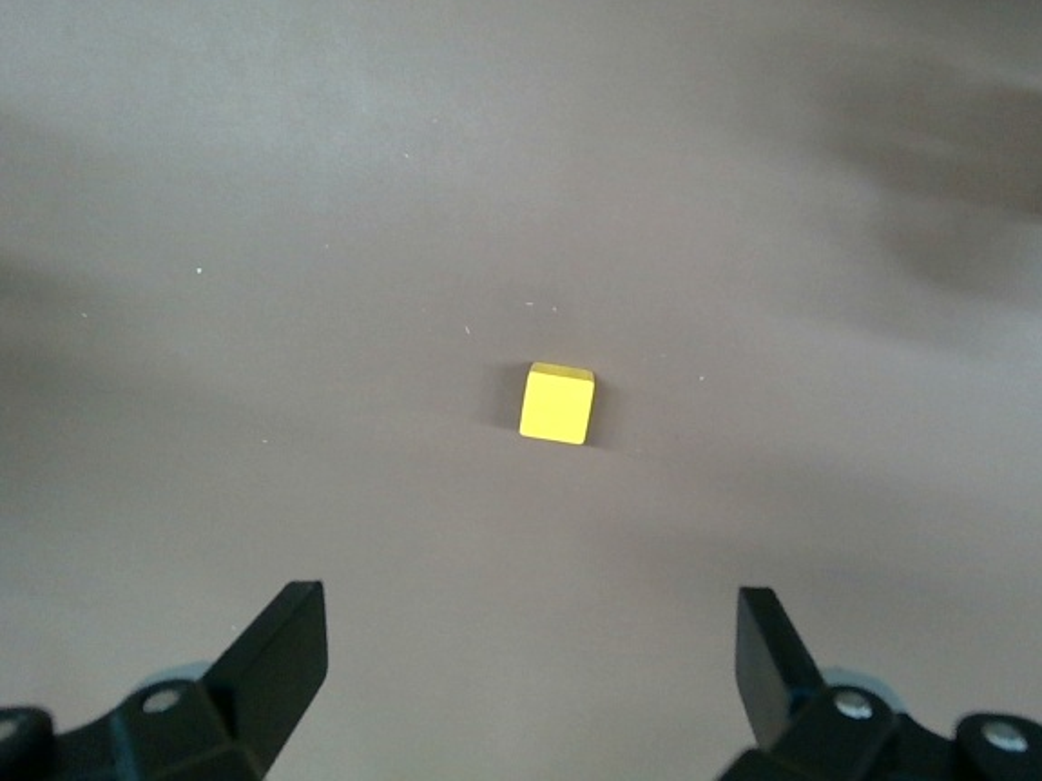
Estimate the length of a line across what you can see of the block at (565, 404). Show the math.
Actual size ≈ 5.4 cm
Edges: (522, 398), (593, 409)
Apparent size = √((593 - 522)² + (409 - 398)²) = 72 px
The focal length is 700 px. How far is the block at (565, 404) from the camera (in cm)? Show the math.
Distance from the camera = focal length × actual size / apparent size = 700 × 5.4 / 72 = 52.5 cm
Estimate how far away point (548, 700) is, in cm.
60.9
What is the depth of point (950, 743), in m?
0.10
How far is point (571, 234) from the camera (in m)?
0.55
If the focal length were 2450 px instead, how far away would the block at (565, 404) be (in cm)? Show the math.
Distance from the camera = focal length × actual size / apparent size = 2450 × 5.4 / 72 = 183.8 cm
